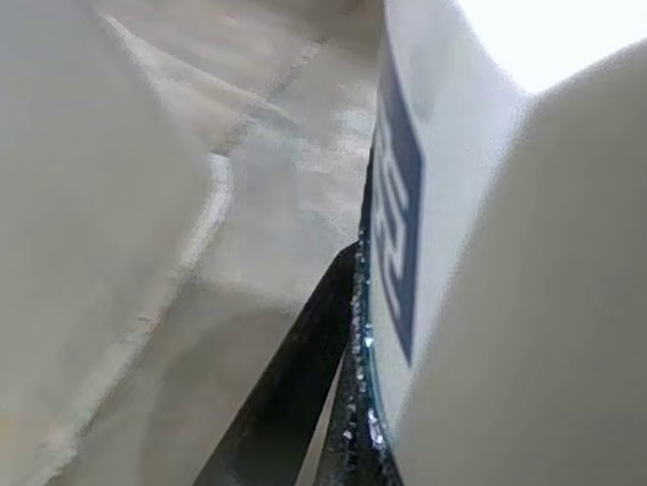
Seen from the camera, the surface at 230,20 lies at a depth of 388 millimeters.
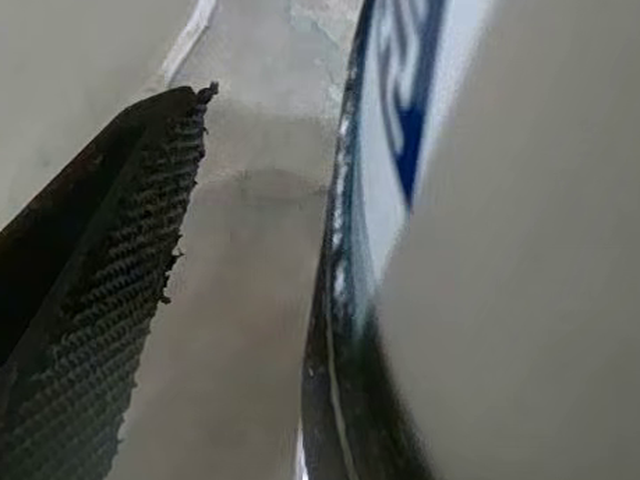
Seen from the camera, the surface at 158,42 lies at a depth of 304 millimeters.
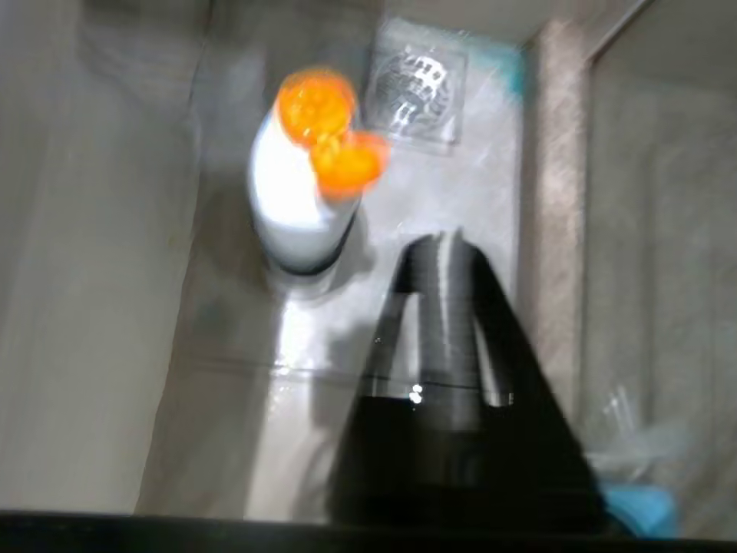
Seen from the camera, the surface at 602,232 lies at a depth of 523 millimeters.
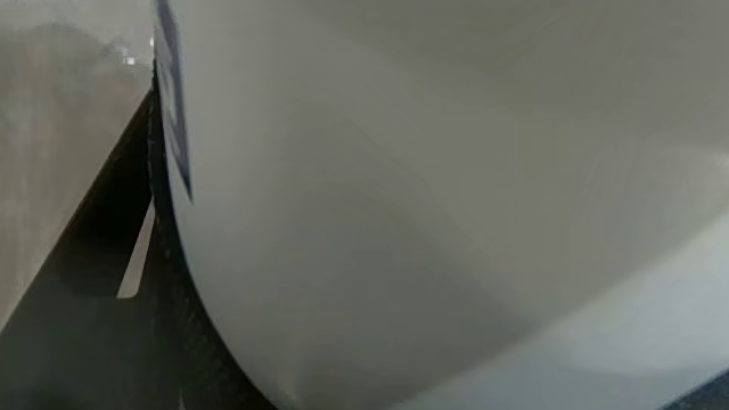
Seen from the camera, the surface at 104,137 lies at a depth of 272 millimeters.
